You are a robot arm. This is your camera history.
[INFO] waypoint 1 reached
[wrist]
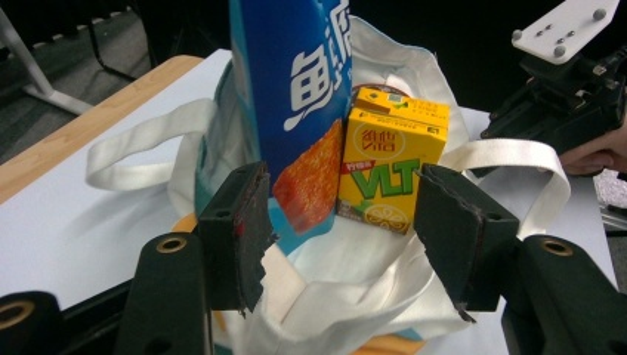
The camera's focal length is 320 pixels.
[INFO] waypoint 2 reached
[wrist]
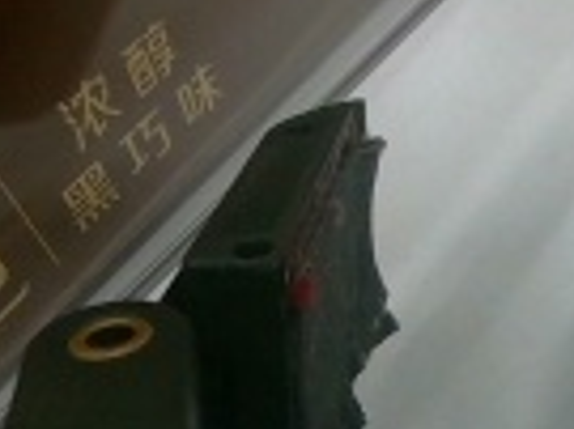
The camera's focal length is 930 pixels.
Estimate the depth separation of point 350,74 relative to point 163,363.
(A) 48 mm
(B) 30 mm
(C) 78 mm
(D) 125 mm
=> C
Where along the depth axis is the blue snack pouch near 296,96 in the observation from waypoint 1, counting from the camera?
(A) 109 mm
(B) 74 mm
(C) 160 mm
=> C
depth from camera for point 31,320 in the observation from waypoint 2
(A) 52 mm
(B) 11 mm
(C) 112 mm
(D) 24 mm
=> C
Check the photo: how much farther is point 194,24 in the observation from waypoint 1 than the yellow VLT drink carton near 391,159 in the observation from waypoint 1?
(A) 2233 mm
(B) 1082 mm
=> B
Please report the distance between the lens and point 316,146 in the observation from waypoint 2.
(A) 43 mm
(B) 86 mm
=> B
